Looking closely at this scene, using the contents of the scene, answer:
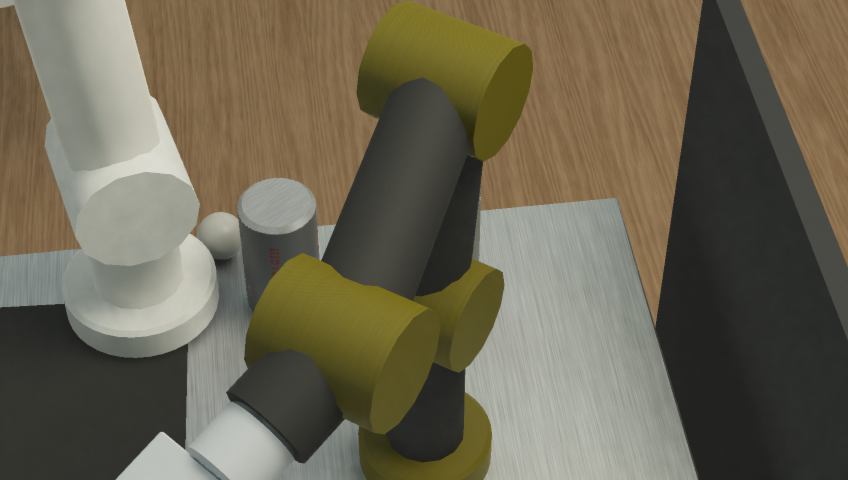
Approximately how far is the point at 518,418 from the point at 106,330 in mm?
356

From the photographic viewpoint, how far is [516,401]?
148.6 cm

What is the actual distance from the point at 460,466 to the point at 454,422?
0.136 feet

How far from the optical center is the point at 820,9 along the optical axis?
2990 millimetres

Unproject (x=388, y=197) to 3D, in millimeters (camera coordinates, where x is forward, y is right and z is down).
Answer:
(1093, -22, -26)

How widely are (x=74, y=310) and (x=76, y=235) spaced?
0.131 meters

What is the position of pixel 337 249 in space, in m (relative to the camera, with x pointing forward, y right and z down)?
(1.080, -0.053, 0.006)

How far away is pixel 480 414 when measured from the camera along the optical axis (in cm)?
143.3

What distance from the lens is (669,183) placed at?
8.868 ft

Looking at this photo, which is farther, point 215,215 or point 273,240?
point 215,215

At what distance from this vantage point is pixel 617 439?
57.42 inches

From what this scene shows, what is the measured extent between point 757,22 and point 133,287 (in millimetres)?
1731

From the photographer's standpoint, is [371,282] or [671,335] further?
[671,335]

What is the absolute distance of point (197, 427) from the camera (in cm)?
146.8

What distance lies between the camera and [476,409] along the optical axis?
1436mm

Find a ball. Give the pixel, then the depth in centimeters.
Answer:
(220, 235), 156.7 centimeters

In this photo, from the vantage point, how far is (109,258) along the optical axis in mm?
1429
